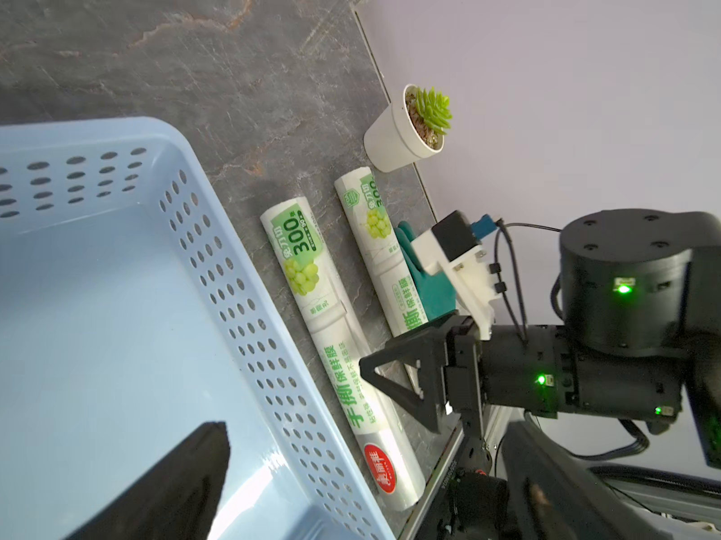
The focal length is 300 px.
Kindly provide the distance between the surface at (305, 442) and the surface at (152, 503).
7.1 inches

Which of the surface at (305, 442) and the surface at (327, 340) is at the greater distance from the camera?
The surface at (327, 340)

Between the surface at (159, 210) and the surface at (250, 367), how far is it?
5.1 inches

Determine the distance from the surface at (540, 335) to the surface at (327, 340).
7.1 inches

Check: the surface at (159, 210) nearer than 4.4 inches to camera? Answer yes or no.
No

